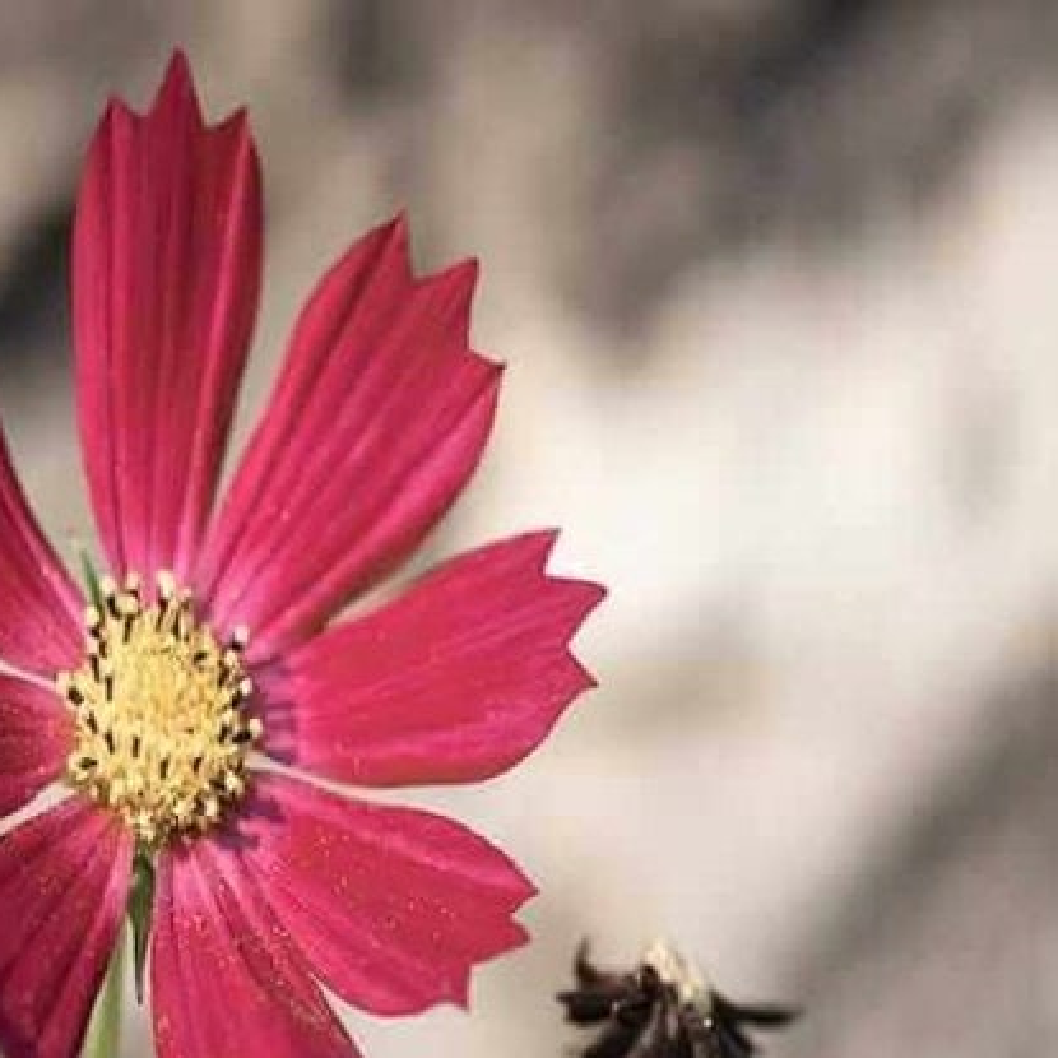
grip width for the yellow disc floret at (159, 712) ... 11 millimeters
the yellow disc floret at (159, 712) end-to-end length ... 16 millimeters
nearer the camera, the green sepal at (141, 916) or the red cosmos flower at (195, 643) ... the green sepal
